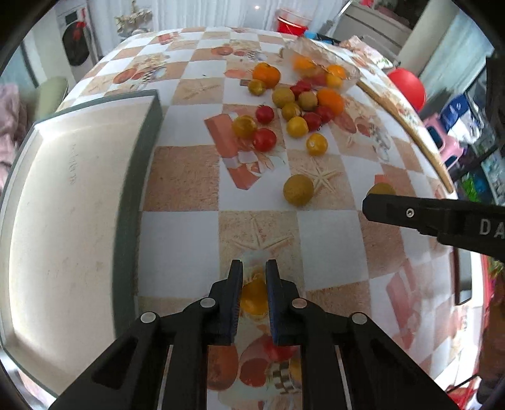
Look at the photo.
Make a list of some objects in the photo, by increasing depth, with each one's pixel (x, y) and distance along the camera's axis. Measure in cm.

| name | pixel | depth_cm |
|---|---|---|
| red cherry tomato | [276, 354] | 11.0 |
| orange fruit | [253, 301] | 11.7 |
| red cherry tomato | [264, 139] | 16.3 |
| orange fruit | [244, 126] | 16.5 |
| orange fruit | [316, 144] | 17.4 |
| orange fruit | [297, 127] | 17.8 |
| red cherry tomato | [264, 114] | 18.0 |
| red cherry tomato | [313, 120] | 18.4 |
| orange fruit | [329, 97] | 19.5 |
| red cherry tomato | [326, 114] | 19.5 |
| orange fruit | [269, 74] | 19.8 |
| orange fruit | [332, 81] | 20.3 |
| red cherry tomato | [297, 90] | 20.7 |
| red cherry tomato | [306, 86] | 21.3 |
| orange fruit | [338, 70] | 22.9 |

